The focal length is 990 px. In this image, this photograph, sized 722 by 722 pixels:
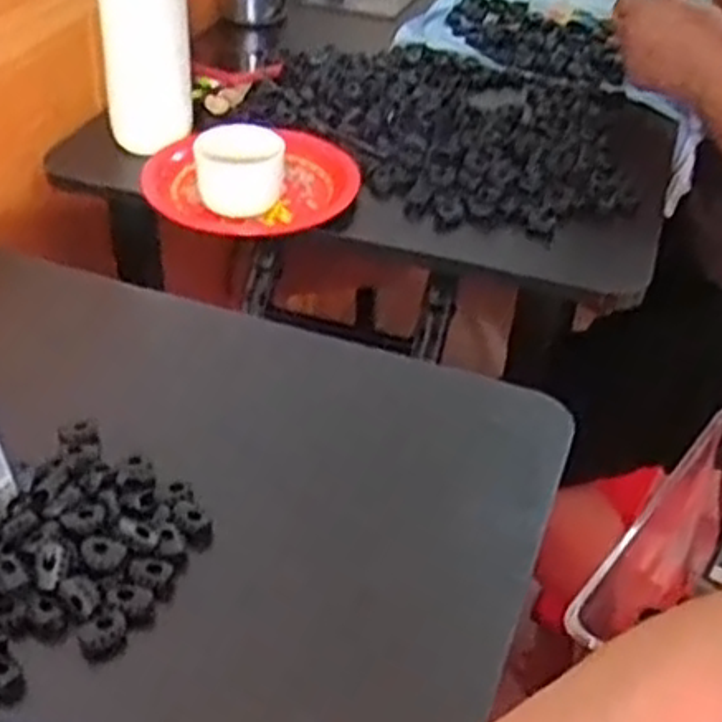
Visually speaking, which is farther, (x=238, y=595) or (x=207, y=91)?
(x=207, y=91)

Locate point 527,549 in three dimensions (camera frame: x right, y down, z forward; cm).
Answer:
(8.8, 10.0, 52.3)

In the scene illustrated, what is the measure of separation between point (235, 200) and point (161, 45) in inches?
5.75

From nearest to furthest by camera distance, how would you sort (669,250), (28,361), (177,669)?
(177,669), (28,361), (669,250)

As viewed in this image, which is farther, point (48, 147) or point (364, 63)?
point (364, 63)

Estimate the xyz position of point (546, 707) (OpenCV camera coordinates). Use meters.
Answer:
(0.062, 0.116, 0.328)

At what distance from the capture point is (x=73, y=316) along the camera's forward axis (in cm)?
68.7

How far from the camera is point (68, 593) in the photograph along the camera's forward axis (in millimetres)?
458

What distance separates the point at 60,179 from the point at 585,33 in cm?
64.7

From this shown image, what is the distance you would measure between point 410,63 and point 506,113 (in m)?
0.12

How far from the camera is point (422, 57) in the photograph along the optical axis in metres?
1.03

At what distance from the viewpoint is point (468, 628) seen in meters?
0.50

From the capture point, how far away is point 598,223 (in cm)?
79.8

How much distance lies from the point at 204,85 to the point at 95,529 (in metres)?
0.57

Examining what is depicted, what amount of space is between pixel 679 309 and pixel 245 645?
67.8 centimetres

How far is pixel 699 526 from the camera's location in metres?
0.90

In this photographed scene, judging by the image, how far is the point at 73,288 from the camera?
69.1 cm

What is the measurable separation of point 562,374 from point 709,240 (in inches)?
8.47

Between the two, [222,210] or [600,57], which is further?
[600,57]

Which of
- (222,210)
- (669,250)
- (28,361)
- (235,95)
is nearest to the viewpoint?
(28,361)

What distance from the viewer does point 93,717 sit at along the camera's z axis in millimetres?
487

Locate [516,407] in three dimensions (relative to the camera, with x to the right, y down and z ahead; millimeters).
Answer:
(96, 29, 612)

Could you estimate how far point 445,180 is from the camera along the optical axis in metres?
0.81
